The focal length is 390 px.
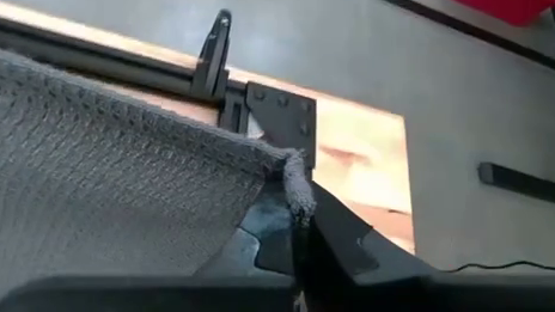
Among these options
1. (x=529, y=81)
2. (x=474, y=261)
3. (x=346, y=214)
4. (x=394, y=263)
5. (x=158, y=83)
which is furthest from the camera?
(x=529, y=81)

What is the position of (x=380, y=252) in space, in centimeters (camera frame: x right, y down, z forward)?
(1.8, 1.7, 7.0)

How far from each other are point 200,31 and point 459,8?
4.590ft

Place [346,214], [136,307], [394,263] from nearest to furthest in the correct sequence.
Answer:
[136,307]
[394,263]
[346,214]

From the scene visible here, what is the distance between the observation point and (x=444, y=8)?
6.207 ft

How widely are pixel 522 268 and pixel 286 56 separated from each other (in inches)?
47.40

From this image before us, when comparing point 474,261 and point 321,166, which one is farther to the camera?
point 474,261

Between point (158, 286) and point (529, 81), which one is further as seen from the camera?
point (529, 81)

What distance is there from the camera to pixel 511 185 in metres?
1.64

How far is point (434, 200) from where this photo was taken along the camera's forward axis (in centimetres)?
146.2

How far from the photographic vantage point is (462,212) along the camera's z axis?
150.5 centimetres

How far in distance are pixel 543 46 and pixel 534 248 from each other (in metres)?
1.22

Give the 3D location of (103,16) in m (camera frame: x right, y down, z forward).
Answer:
(-0.527, -0.423, 1.118)

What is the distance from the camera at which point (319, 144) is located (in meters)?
0.33

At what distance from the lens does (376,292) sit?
0.184ft

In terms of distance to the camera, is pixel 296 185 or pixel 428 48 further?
pixel 428 48

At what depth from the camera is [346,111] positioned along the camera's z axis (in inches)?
13.95

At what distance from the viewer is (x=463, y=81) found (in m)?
1.77

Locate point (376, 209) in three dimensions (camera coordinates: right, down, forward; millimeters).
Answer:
(82, 45, 333)

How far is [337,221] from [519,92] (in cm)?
221.2

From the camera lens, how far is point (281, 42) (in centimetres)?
138.5

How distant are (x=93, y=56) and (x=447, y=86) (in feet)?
5.60

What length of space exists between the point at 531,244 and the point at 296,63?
1.19 m
